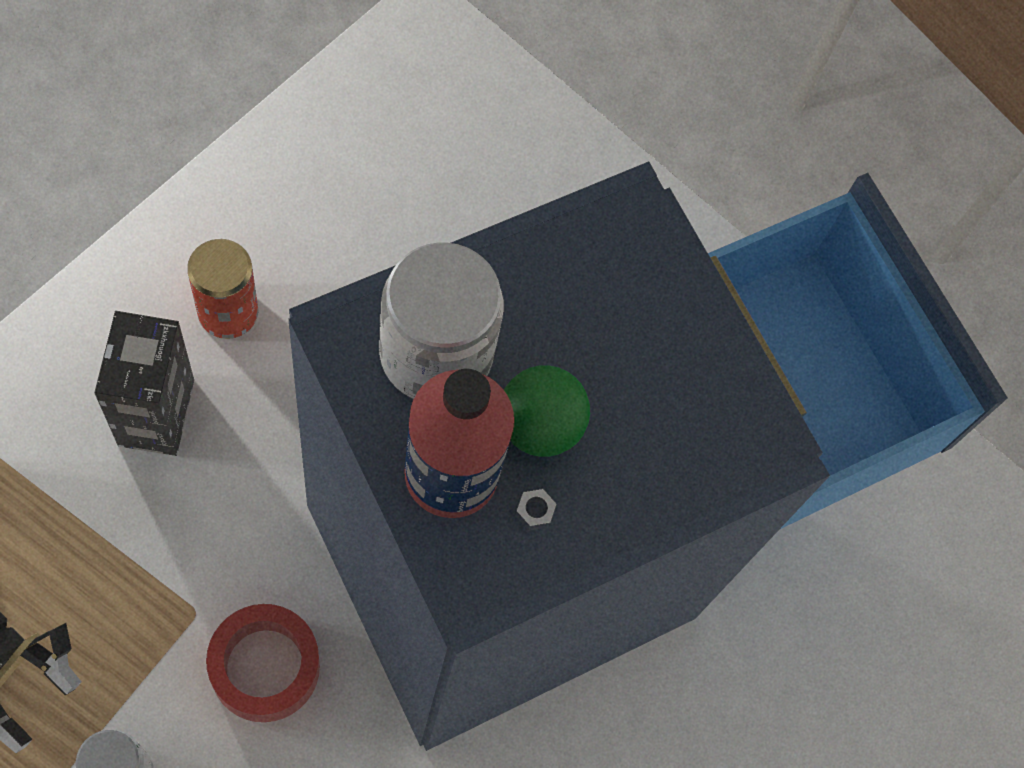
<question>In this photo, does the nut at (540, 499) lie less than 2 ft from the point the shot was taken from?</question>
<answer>No</answer>
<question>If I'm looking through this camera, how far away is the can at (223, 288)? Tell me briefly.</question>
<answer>Roughly 5.4 ft.</answer>
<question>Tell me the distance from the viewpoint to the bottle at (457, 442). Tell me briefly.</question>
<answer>That's 3.4 ft.</answer>
